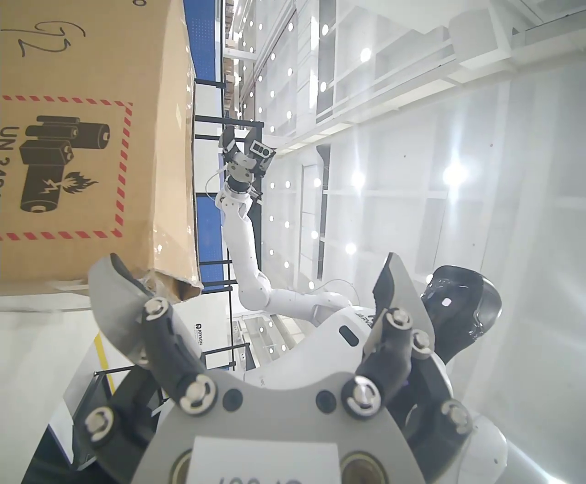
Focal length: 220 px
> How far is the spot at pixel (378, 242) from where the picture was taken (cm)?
494.4 cm
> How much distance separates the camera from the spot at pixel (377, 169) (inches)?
193.4 in
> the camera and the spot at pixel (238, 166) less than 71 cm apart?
yes
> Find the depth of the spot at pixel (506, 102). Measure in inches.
119.5 in
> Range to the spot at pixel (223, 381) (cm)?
6.3 cm
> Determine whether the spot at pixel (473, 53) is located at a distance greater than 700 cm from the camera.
no
